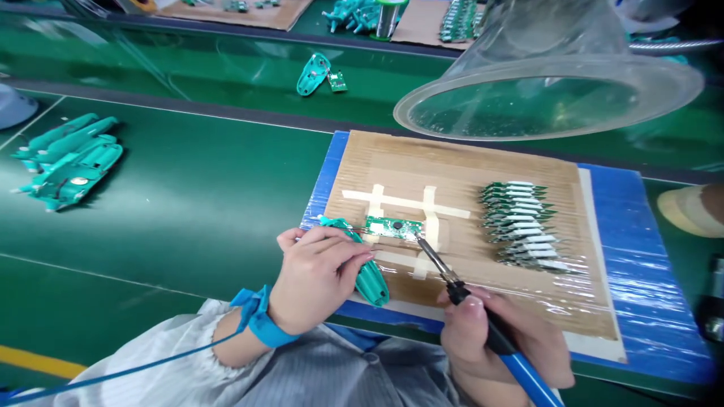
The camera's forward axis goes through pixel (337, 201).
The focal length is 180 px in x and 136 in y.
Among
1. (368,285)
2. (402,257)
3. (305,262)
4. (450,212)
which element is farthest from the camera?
(450,212)

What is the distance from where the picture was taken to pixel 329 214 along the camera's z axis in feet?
0.812

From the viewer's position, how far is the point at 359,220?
0.243 meters

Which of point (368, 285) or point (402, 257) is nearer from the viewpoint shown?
point (368, 285)

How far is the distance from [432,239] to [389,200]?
85 mm

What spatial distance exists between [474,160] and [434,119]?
0.114 meters

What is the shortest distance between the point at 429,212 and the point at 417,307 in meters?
0.153

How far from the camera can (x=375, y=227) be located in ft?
0.724

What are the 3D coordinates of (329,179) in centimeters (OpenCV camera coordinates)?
(-1.3, -4.5, 27.6)

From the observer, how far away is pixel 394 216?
0.230 m

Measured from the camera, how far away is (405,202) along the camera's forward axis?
251 millimetres

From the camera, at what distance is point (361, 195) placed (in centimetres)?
25.5

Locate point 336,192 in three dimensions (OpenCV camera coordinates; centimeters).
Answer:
(-0.2, -1.6, 25.8)

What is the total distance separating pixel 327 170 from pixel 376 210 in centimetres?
11.4

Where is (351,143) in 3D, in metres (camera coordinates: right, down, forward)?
(0.022, -0.125, 0.287)

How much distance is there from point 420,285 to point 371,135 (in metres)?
0.294

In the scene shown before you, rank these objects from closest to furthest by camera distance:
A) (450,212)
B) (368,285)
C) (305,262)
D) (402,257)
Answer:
(305,262) < (368,285) < (402,257) < (450,212)

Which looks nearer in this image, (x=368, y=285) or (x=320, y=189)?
(x=368, y=285)

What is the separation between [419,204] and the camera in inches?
9.85

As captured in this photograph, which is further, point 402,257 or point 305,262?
point 402,257

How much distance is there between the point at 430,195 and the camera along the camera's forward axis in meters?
0.256

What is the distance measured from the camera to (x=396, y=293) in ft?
0.693

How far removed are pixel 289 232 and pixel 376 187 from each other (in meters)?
0.150
